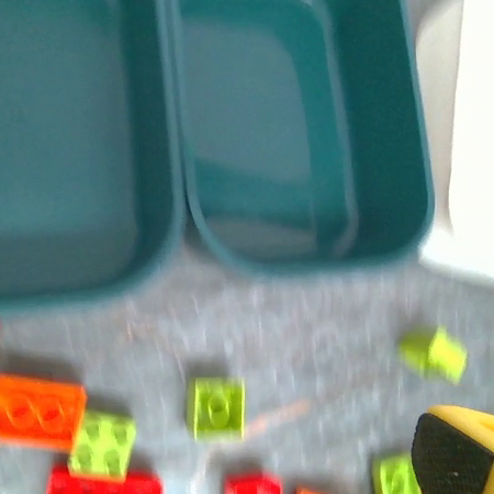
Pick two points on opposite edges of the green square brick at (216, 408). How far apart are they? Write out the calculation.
Actual size ≈ 3.5 cm
Endpoints: (188, 408), (244, 408)
Size in the image = 244 - 188 = 56 px
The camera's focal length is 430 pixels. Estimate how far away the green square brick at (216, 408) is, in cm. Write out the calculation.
Distance from the camera = focal length * actual size / size in the image = 430 * 3.5 / 56 = 26.9 cm
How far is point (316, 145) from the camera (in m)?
0.326
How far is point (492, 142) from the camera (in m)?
0.374
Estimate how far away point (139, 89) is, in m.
0.274
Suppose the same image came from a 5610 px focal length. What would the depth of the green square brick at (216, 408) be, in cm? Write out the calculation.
Distance from the camera = focal length * actual size / size in the image = 5610 * 3.5 / 56 = 350.6 cm
